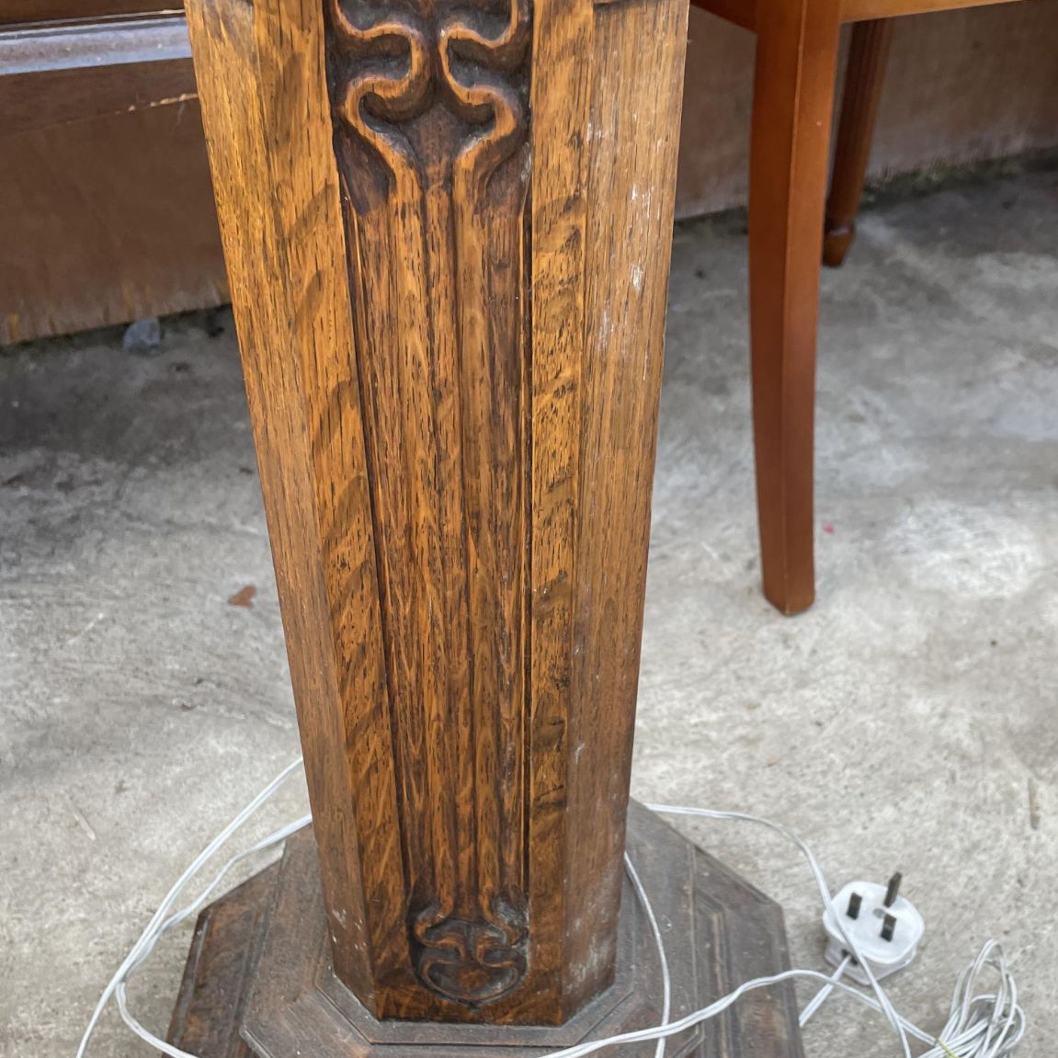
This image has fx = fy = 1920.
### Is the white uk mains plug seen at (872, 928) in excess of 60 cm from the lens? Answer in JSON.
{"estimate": true}

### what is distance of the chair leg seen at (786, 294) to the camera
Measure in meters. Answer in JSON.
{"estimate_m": 1.074}

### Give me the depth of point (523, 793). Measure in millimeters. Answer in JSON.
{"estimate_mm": 725}

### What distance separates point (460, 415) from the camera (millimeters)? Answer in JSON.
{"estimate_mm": 635}

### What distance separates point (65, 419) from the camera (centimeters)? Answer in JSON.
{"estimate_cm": 134.0}

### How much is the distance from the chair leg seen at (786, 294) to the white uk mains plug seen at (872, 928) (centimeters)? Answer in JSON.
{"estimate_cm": 35.5}

